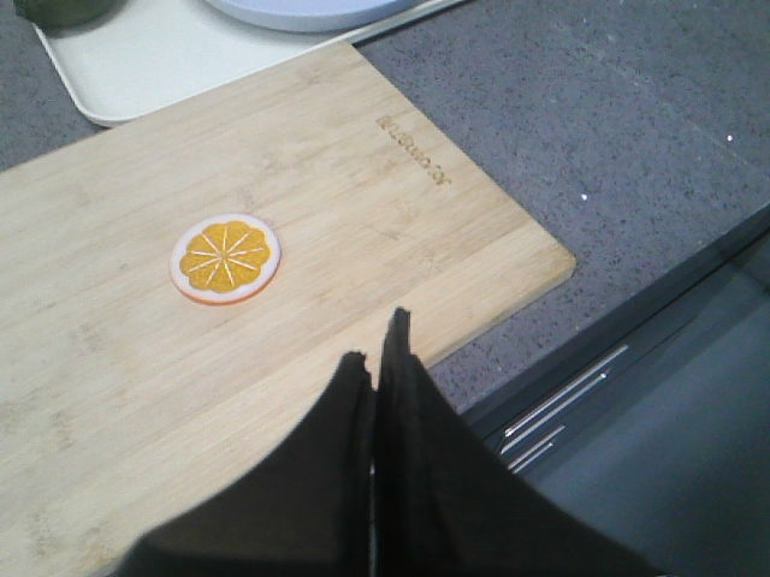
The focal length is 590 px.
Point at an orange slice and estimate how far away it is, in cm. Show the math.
Location: (225, 257)
Edge pixels: (171, 258), (279, 258)
Apparent size = 279 - 171 = 108 px
Physical size ≈ 5.7 cm
Distance = focal length · physical size / apparent size = 590 · 5.7 / 108 = 31.1 cm
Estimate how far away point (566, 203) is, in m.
0.358
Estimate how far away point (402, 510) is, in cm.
8.1
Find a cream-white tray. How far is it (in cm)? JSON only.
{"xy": [159, 53], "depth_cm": 43.7}
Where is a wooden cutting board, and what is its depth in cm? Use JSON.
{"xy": [146, 396], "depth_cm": 27.5}
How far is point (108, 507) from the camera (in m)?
0.247
